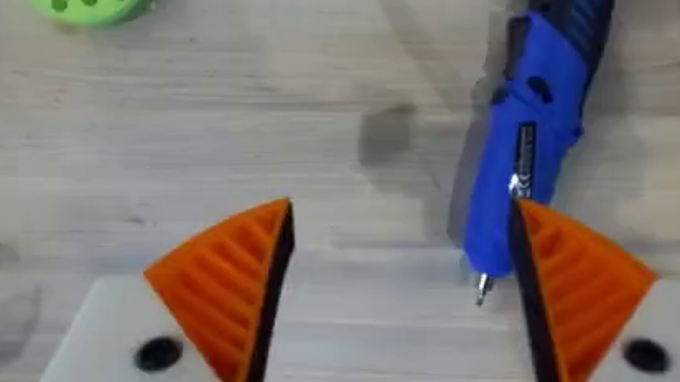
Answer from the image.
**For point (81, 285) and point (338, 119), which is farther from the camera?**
Point (81, 285)

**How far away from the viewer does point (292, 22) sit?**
14.6 inches

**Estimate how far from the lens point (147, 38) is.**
15.2 inches

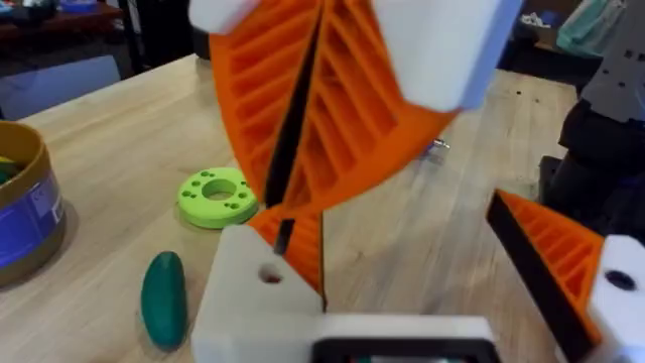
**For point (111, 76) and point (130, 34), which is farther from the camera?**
Point (130, 34)

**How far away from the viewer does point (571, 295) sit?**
5.5 inches

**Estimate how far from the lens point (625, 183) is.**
15.6 inches

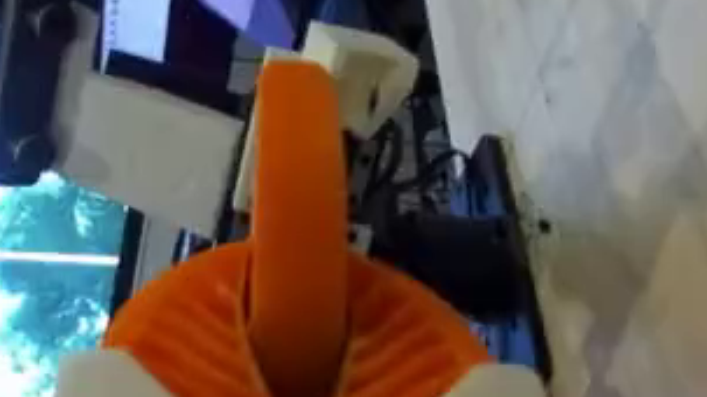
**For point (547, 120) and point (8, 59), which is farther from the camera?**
Point (547, 120)

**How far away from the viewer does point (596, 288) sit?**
17.6 inches

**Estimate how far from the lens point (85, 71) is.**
15.8 inches

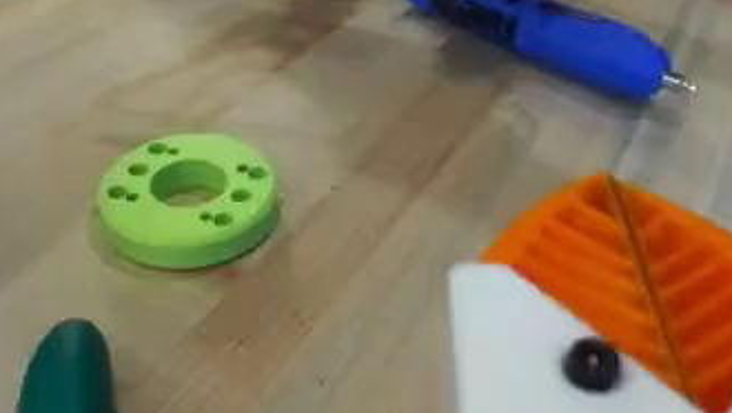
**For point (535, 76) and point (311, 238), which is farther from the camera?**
Point (535, 76)

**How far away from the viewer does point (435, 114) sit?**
20.1 inches

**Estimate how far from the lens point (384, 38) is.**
23.0 inches

